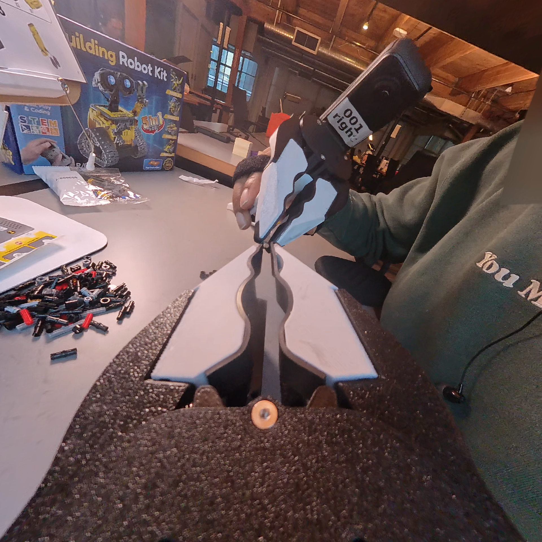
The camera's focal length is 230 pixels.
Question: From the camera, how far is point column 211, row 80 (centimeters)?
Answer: 474.1 cm

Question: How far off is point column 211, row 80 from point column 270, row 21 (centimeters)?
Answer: 190.2 cm

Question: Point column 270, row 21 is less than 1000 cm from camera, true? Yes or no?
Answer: Yes

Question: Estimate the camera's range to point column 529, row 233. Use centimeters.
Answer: 19.4 cm

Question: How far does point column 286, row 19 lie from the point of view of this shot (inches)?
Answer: 195.4 in

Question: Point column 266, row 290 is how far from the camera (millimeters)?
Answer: 346 mm

